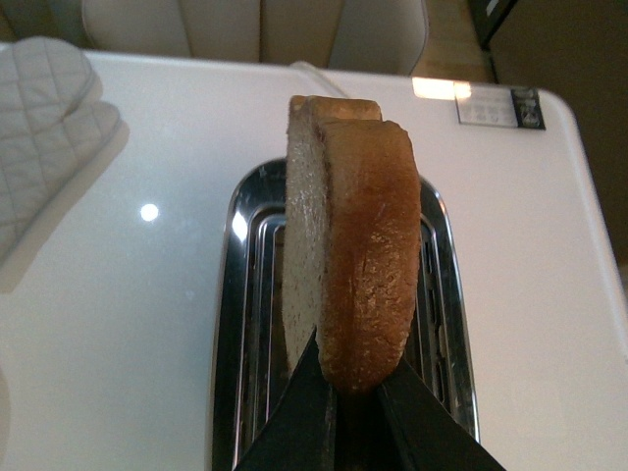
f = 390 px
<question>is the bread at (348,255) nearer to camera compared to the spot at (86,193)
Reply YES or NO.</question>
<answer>YES.</answer>
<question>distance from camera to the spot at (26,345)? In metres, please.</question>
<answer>Approximately 0.375 m.</answer>
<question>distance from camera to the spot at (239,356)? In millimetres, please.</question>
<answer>Approximately 216 mm.</answer>
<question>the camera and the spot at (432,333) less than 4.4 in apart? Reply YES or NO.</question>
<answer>NO.</answer>
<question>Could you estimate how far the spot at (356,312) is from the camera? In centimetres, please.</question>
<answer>Approximately 7.0 cm.</answer>
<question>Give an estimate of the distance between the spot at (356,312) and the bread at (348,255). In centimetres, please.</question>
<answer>Approximately 1.0 cm.</answer>
